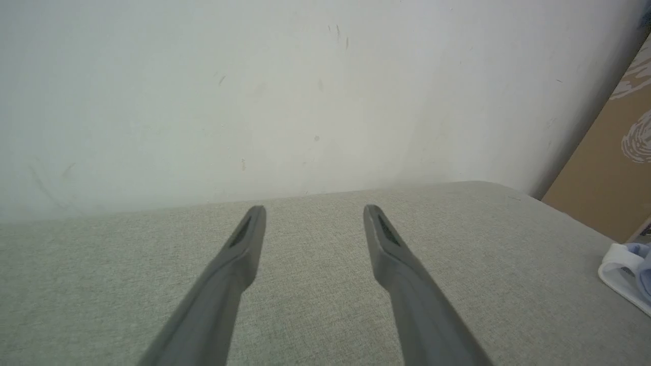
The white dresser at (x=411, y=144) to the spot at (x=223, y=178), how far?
I can't answer that: there isn't a white dresser in the photo.
